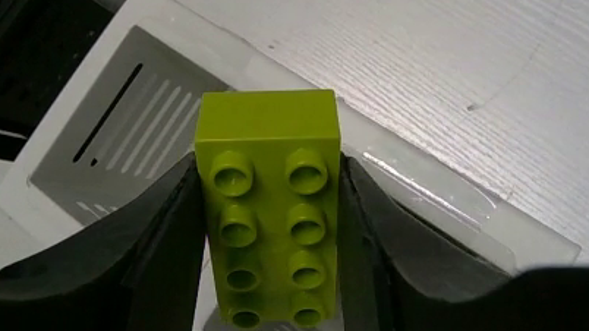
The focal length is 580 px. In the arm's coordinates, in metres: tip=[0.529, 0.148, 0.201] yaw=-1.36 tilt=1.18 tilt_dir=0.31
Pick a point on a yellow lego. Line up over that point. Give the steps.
Yellow lego: at (265, 147)
Spot straight below the gripper: (273, 168)
Offset right in the picture: about 0.004 m
Offset up in the picture: about 0.001 m
Picture right, in the arm's axes = (cos(yaw), sin(yaw)) = (cos(-1.36), sin(-1.36)) = (0.209, -0.978)
Picture up, in the arm's axes = (-sin(yaw), cos(yaw)) = (0.978, 0.209)
Move = offset right * picture right + offset up * picture up = 0.004 * (0.209, -0.978) + 0.001 * (0.978, 0.209) = (0.002, -0.004) m
Goal = tip + move = (0.529, 0.148) + (0.002, -0.004) = (0.531, 0.144) m
Length of the move = sqrt(0.002^2 + (-0.004)^2) = 0.004 m
Lined up to begin with (within 0.02 m)? 0.004 < 0.02, so yes
